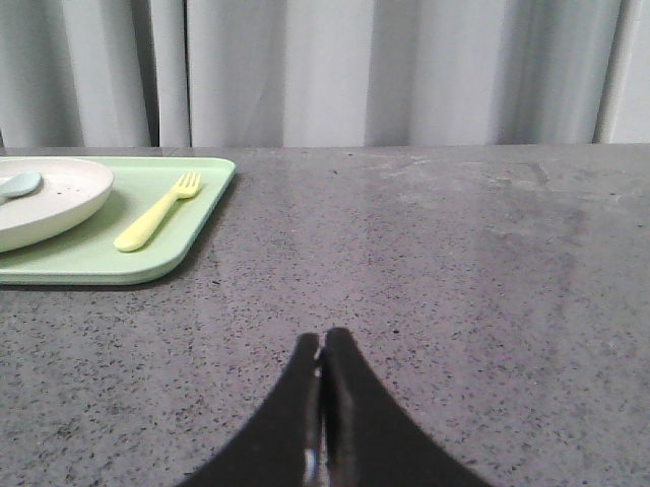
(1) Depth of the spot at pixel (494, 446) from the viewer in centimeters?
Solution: Its depth is about 20.6 cm.
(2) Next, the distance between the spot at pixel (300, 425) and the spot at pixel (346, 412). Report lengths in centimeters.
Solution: Approximately 0.8 cm.
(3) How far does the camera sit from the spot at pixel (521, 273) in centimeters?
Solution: Close to 33.9 cm.
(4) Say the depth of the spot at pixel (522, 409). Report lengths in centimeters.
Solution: Its depth is about 22.5 cm.
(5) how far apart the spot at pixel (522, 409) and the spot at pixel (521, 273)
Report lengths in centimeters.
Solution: approx 13.3 cm
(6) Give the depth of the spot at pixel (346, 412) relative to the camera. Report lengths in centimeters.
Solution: It's 7.9 cm away.
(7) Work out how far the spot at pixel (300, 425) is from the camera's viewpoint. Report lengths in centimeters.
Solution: Depth: 7.5 cm.
